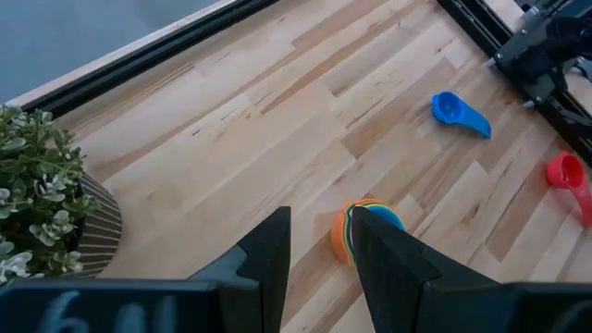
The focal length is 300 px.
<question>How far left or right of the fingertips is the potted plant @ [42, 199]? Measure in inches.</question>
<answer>6.5 in left</answer>
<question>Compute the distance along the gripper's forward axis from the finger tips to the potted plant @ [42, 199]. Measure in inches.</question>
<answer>About 2.5 in</answer>
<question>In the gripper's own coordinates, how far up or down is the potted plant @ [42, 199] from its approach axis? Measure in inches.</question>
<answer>0.9 in down</answer>
